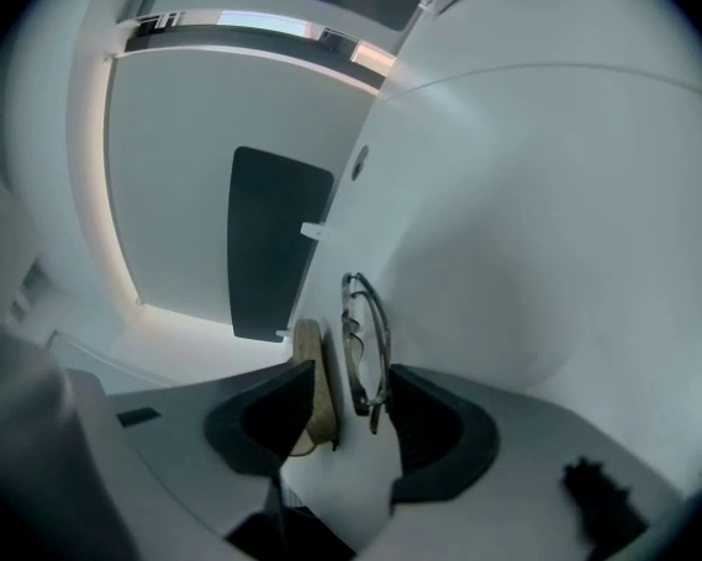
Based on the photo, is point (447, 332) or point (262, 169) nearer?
point (447, 332)

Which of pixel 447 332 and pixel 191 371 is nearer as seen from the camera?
pixel 447 332

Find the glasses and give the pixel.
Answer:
(369, 338)

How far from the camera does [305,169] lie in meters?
0.373

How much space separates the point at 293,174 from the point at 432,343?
430 millimetres

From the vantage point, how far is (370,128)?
0.279 metres

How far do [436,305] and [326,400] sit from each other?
0.153 metres

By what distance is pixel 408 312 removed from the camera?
13.1 cm

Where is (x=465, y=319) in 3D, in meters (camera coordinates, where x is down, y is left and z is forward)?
(0.021, -0.060, 0.088)

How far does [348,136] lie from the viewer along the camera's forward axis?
483 millimetres

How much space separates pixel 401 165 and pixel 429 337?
0.542 feet

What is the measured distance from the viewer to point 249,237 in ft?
1.527

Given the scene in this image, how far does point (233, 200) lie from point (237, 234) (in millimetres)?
99

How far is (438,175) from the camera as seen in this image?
119 mm

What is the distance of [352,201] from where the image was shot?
299 millimetres

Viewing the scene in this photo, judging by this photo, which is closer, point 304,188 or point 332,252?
point 332,252

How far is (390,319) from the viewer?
15.1 centimetres

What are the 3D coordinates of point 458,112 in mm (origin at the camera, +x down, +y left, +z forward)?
(-128, -83, 99)
